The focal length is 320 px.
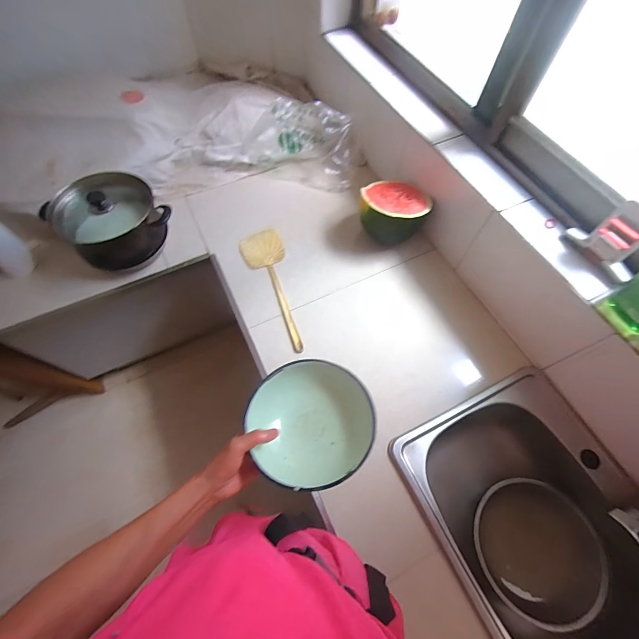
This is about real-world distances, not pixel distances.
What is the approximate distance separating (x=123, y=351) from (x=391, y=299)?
3.812 feet

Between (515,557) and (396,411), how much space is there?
421 mm

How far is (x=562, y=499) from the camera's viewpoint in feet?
2.39

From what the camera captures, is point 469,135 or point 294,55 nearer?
point 469,135

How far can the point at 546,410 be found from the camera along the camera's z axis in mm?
721

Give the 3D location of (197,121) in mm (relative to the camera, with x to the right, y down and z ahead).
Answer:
(-402, -653, 1069)

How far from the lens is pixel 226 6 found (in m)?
1.14

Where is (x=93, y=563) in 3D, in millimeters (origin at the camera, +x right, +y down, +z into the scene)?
(-233, 252, 335)

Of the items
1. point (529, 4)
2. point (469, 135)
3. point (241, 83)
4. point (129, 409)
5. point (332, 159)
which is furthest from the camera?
point (129, 409)

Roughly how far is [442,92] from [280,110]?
0.47 meters

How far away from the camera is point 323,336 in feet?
2.59

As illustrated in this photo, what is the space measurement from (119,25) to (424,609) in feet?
6.19

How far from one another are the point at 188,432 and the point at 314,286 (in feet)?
4.35

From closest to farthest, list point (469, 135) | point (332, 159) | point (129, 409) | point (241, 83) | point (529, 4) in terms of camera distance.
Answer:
point (529, 4) → point (469, 135) → point (332, 159) → point (241, 83) → point (129, 409)

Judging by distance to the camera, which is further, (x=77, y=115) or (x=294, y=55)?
(x=294, y=55)

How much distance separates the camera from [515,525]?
74.4 centimetres

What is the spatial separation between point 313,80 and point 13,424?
1.81 metres

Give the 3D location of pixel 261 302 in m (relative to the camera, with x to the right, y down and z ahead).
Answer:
(-0.151, -0.044, 0.843)

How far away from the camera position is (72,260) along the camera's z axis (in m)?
1.02

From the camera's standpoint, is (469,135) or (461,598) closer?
(461,598)

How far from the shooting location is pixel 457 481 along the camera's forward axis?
780mm

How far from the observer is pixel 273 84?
1284mm

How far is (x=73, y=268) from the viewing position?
1.05 metres
